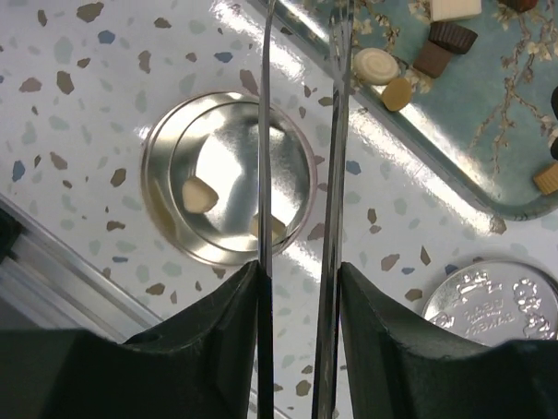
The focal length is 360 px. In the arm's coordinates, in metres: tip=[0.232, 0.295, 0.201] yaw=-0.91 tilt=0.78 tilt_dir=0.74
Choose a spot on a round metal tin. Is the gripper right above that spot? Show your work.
Round metal tin: at (206, 138)
Where the gripper would land: (317, 225)
Gap right in the image ≈ -0.100 m
Gap up in the image ≈ 0.078 m
Image right, in the arm's axes = (cos(yaw), sin(yaw)) = (cos(-0.91), sin(-0.91)) = (0.614, -0.790)
Image up, in the arm's axes = (-sin(yaw), cos(yaw)) = (0.790, 0.614)
Move = gap right · image right + gap up · image up = -0.100 · (0.614, -0.790) + 0.078 · (0.790, 0.614) = (0.000, 0.127) m
New position = tip + move = (0.232, 0.295) + (0.000, 0.127) = (0.232, 0.422) m
Distance to move = √(0.000² + 0.127²) = 0.127 m
Lined up (within 0.02 m)? 0.127 ≥ 0.02, so no
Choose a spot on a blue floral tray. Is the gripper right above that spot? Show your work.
Blue floral tray: at (482, 119)
Where the gripper would land: (317, 225)
Gap right in the image ≈ 0.140 m
Gap up in the image ≈ 0.092 m
Image right, in the arm's axes = (cos(yaw), sin(yaw)) = (cos(-0.91), sin(-0.91)) = (0.614, -0.790)
Image up, in the arm's axes = (-sin(yaw), cos(yaw)) = (0.790, 0.614)
Move = gap right · image right + gap up · image up = 0.140 · (0.614, -0.790) + 0.092 · (0.790, 0.614) = (0.159, -0.054) m
New position = tip + move = (0.232, 0.295) + (0.159, -0.054) = (0.391, 0.241) m
Distance to move = √(0.159² + (-0.054)²) = 0.168 m
Lined up (within 0.02 m)? 0.168 ≥ 0.02, so no
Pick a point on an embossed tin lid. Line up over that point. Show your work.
Embossed tin lid: at (491, 304)
Where the gripper would land: (317, 225)
Gap right in the image ≈ 0.162 m
Gap up in the image ≈ -0.072 m
Image right, in the arm's axes = (cos(yaw), sin(yaw)) = (cos(-0.91), sin(-0.91)) = (0.614, -0.790)
Image up, in the arm's axes = (-sin(yaw), cos(yaw)) = (0.790, 0.614)
Move = gap right · image right + gap up · image up = 0.162 · (0.614, -0.790) + (-0.072) · (0.790, 0.614) = (0.043, -0.172) m
New position = tip + move = (0.232, 0.295) + (0.043, -0.172) = (0.275, 0.123) m
Distance to move = √(0.043² + (-0.172)²) = 0.177 m
Lined up before moving (within 0.02 m)? 0.177 ≥ 0.02, so no
